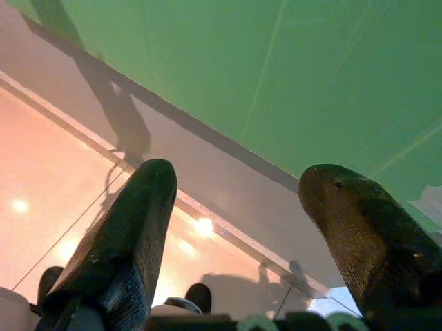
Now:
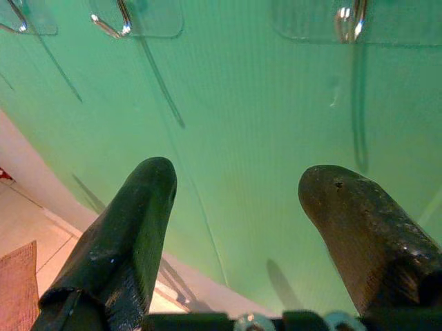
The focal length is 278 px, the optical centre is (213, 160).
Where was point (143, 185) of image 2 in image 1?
on the gripper
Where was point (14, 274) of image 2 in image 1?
out of view
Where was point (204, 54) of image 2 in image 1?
out of view
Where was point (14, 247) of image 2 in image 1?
out of view
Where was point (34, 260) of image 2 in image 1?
out of view
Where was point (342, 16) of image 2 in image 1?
out of view
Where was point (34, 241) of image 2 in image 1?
out of view
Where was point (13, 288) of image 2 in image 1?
out of view
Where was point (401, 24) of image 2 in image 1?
out of view
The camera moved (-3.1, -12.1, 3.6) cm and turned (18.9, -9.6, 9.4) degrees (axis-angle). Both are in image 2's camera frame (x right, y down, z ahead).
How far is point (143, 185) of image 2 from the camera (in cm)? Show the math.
Match in image 1: it moves with the camera, so can't triangulate
Estimated depth: about 7.8 cm
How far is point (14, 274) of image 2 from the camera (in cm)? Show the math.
Match in image 1: out of view, so can't triangulate
Estimated depth: about 91.6 cm
